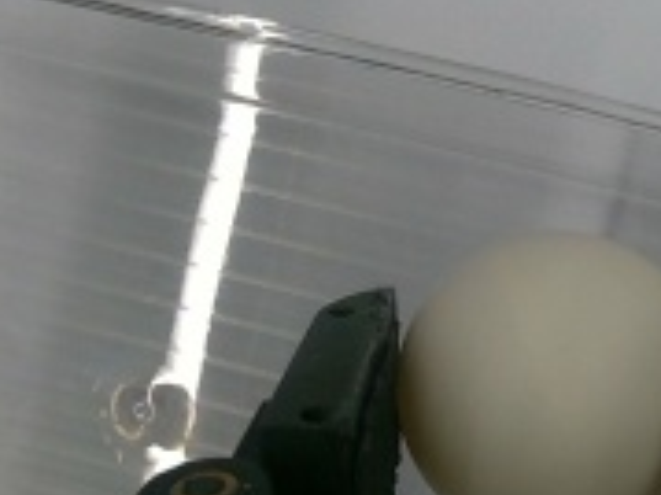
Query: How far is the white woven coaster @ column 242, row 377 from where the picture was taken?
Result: not in the image
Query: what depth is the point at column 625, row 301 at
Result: 8.8 centimeters
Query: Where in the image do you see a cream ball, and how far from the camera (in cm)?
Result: column 555, row 389, 8.4 centimeters
